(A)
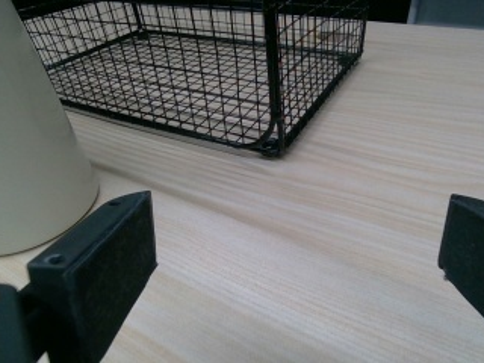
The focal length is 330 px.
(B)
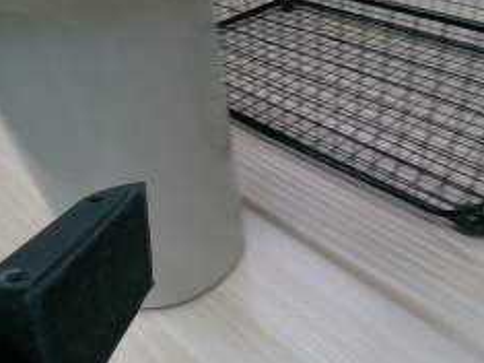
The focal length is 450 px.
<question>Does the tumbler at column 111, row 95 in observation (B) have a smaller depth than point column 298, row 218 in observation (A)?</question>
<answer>Yep</answer>
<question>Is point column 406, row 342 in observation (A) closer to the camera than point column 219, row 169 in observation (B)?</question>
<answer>Yep</answer>
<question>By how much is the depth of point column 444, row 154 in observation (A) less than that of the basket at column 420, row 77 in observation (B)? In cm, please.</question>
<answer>12.8</answer>
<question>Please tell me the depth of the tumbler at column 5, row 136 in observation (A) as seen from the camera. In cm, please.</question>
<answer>15.3</answer>
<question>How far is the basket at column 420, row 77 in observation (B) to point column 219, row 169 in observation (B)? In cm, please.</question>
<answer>22.6</answer>
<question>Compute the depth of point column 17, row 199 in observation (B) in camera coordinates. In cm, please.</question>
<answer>28.0</answer>
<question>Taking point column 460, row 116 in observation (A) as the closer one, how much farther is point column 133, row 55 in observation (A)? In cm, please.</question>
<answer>18.2</answer>
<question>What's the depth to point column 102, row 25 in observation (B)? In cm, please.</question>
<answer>12.6</answer>
